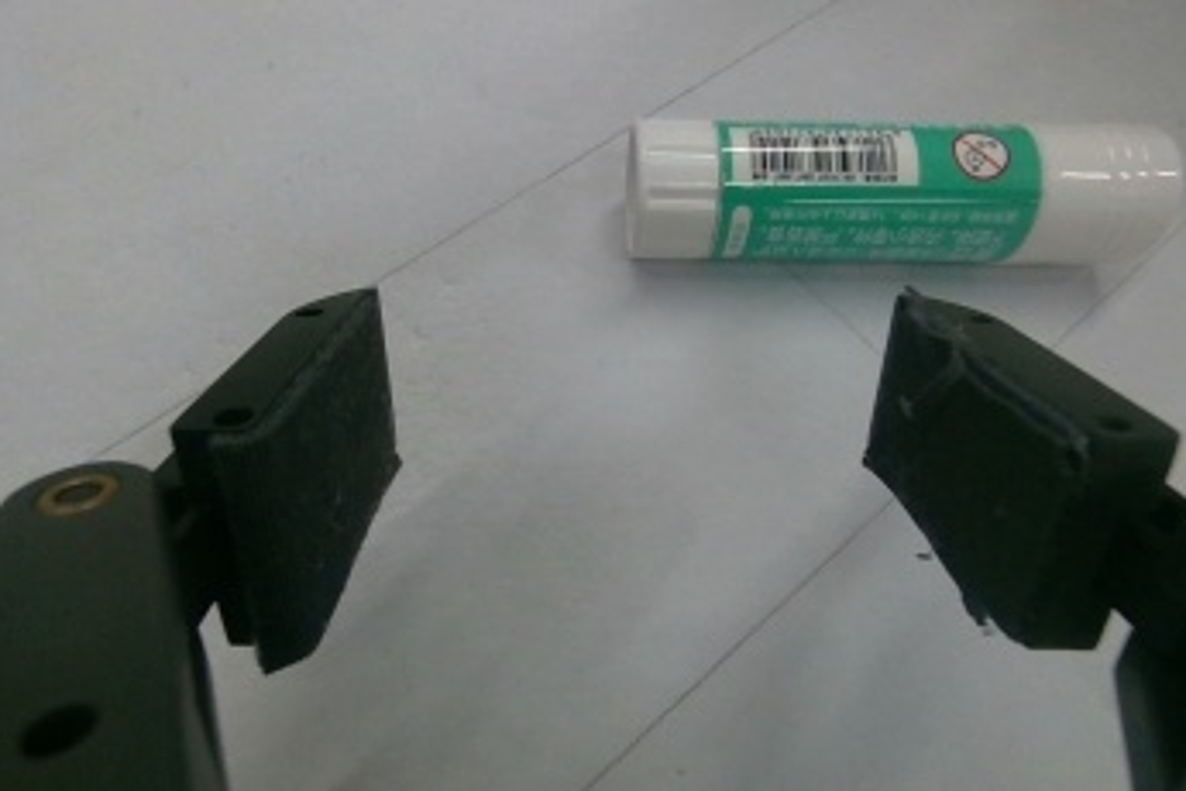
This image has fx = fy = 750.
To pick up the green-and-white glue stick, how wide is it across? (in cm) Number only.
2.3
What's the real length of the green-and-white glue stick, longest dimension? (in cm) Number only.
9.7
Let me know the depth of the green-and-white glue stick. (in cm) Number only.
12.9
